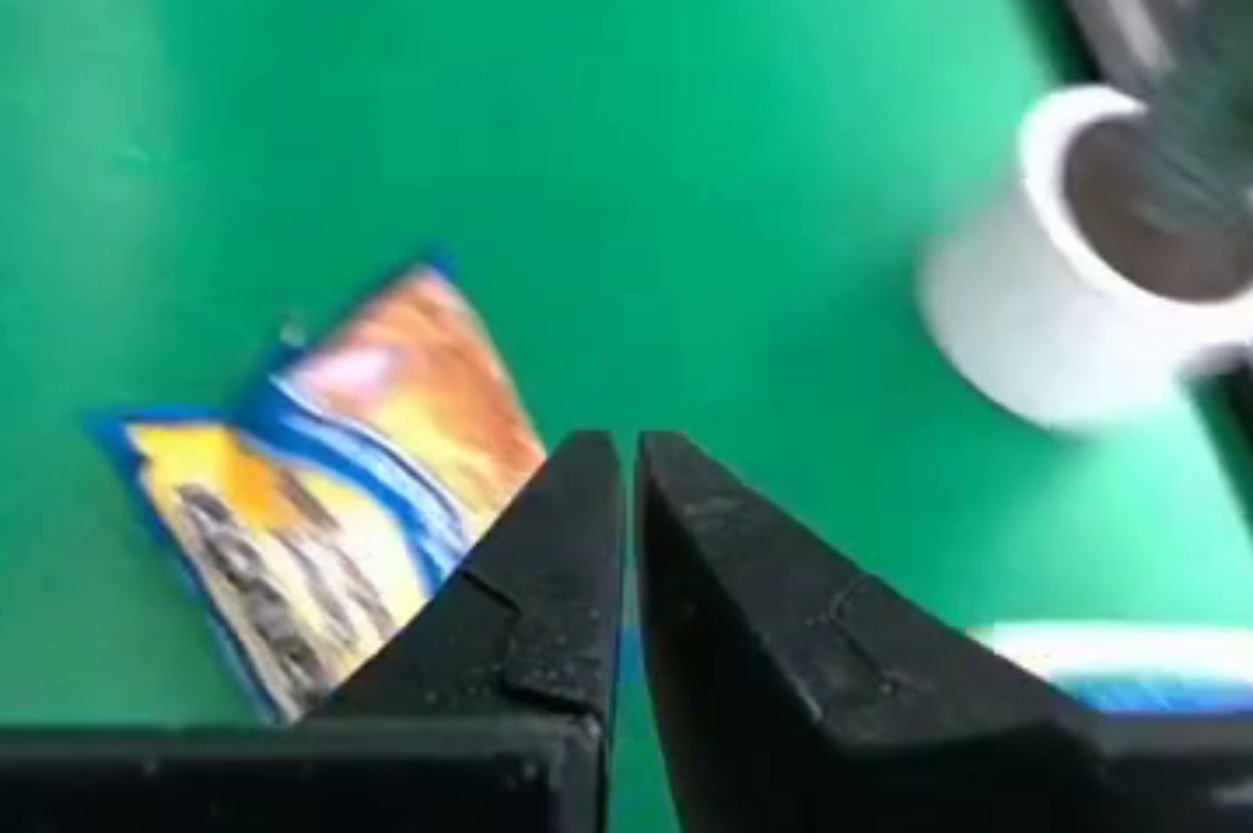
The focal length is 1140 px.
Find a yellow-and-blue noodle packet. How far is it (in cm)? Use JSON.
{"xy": [323, 495], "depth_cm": 33.2}
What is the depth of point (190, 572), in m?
0.315
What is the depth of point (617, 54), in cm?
46.1
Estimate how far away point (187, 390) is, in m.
0.345
